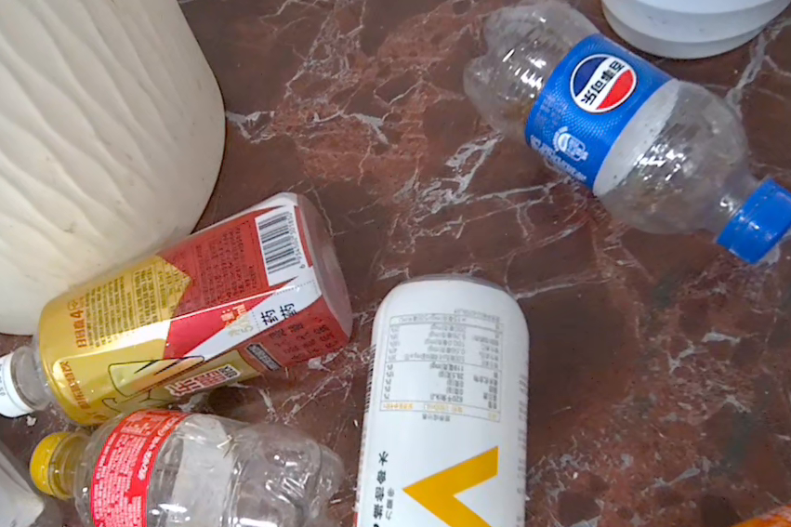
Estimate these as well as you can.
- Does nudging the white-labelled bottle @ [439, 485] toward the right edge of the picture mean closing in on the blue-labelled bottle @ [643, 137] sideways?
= yes
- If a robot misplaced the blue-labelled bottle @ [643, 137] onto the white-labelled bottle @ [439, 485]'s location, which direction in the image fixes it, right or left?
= right
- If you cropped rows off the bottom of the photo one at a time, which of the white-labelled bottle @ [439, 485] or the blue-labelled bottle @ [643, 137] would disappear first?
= the white-labelled bottle
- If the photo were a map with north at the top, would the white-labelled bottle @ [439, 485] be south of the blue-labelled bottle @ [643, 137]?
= yes
